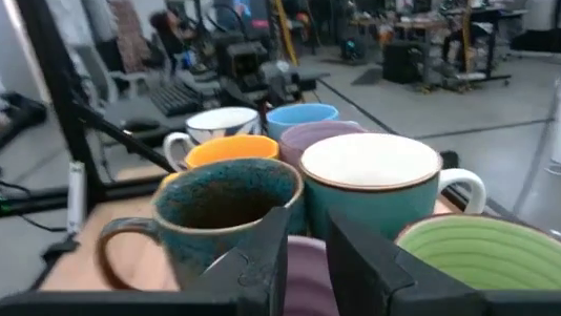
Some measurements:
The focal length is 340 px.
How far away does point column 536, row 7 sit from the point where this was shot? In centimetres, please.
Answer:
That's 449.5 centimetres.
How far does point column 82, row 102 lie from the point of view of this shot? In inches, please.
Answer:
27.5 inches, roughly.
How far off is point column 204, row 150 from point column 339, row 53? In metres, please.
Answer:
About 6.003 metres.
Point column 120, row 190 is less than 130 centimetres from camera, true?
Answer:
Yes.
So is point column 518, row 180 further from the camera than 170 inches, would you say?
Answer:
No.
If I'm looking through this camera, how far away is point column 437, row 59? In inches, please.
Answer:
Approximately 187.1 inches.
